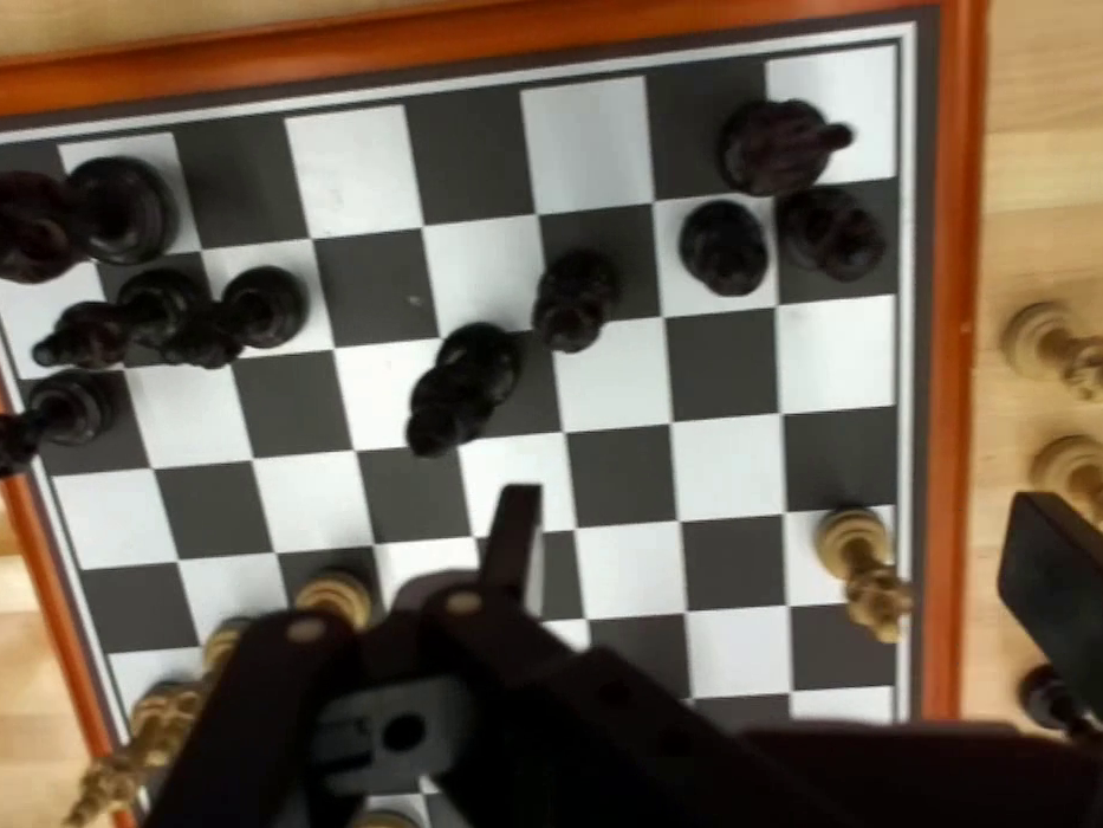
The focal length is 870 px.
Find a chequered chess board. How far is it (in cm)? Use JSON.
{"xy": [406, 185], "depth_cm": 29.3}
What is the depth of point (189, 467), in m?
0.33
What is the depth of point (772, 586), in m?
0.34
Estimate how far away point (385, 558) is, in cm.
34.0
